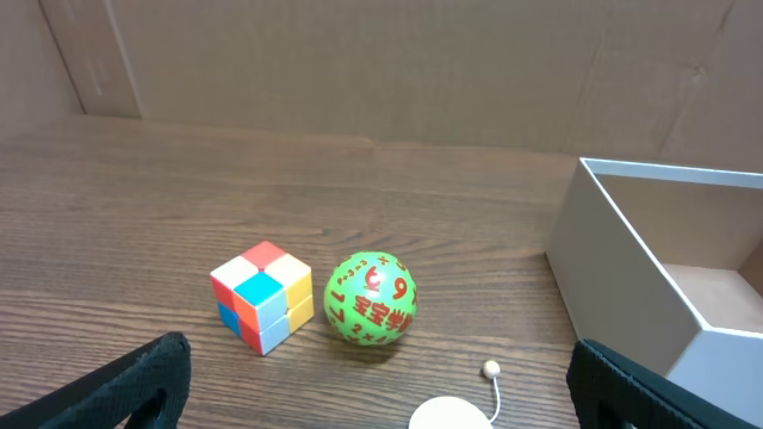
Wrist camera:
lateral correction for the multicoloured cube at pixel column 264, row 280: Left.
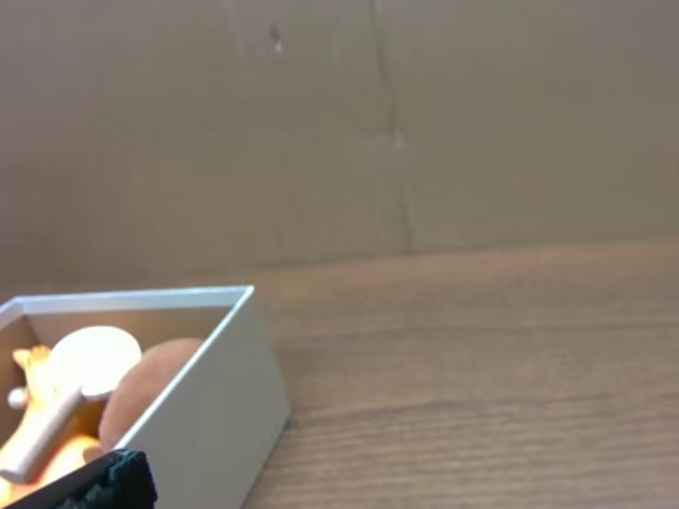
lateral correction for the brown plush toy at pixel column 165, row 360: Left.
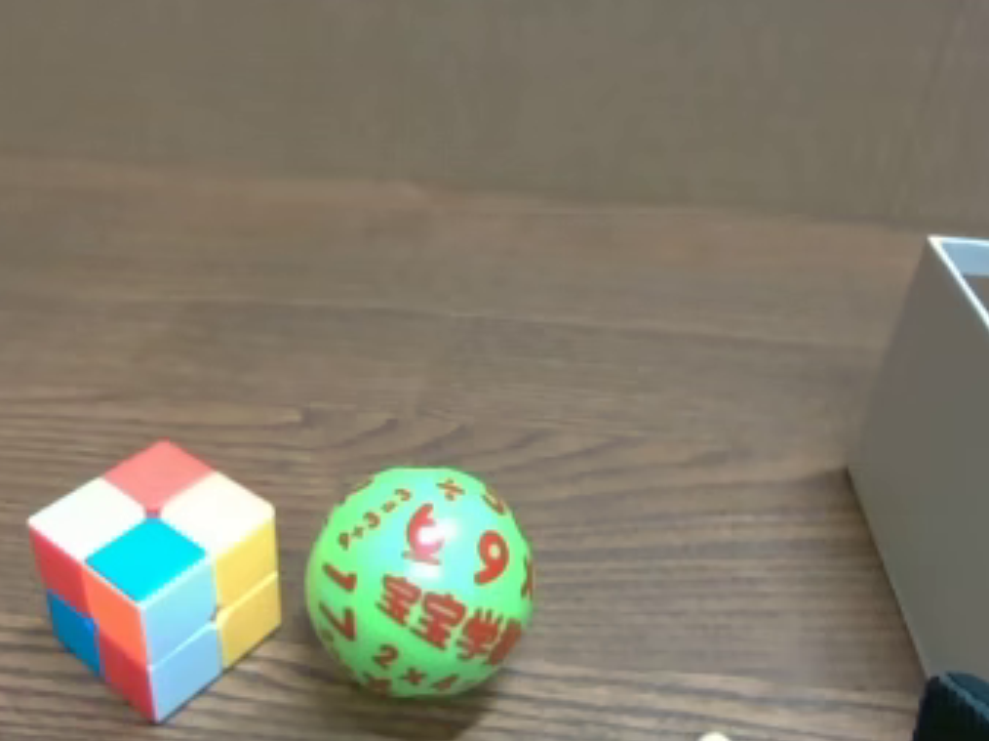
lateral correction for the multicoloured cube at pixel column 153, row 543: Left.
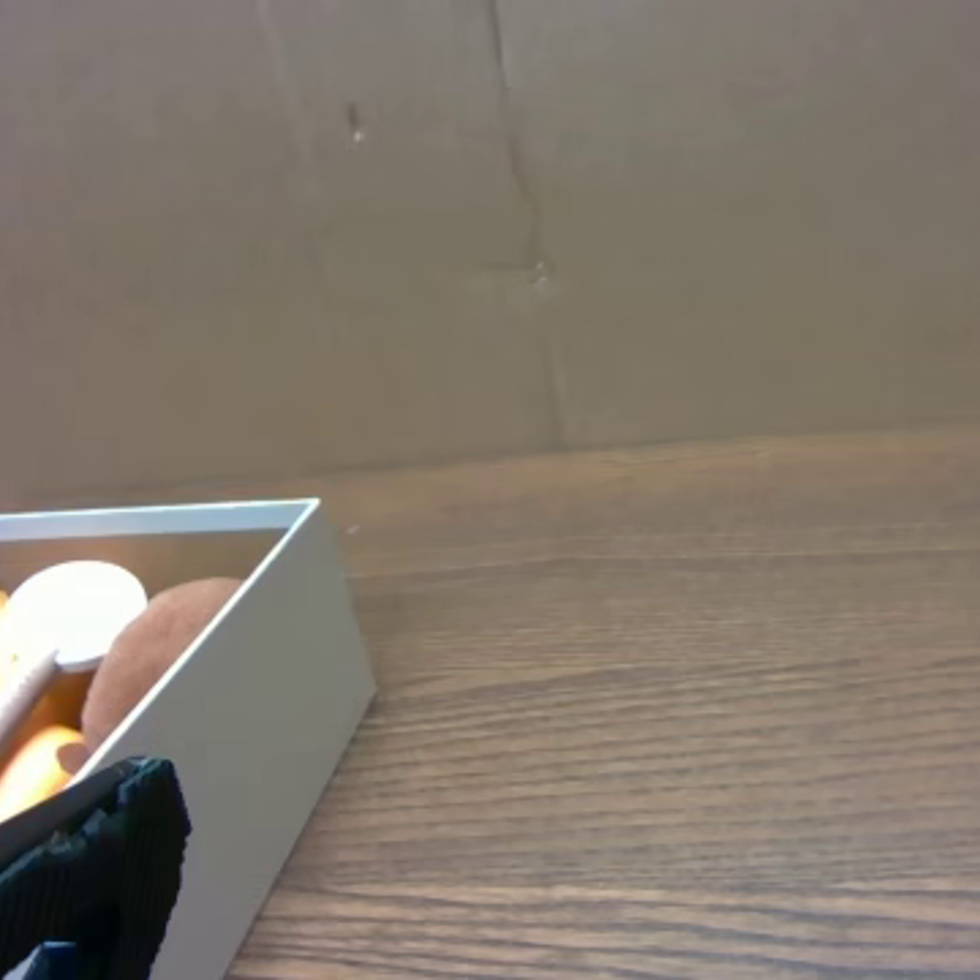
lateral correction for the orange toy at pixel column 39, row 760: Left.
